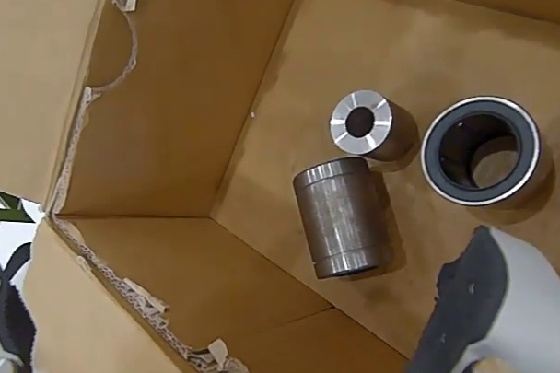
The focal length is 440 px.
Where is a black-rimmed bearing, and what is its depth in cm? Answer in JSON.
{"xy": [477, 128], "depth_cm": 21.7}
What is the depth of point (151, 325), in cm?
22.7
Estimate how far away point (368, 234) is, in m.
0.263
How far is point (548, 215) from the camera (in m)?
0.239
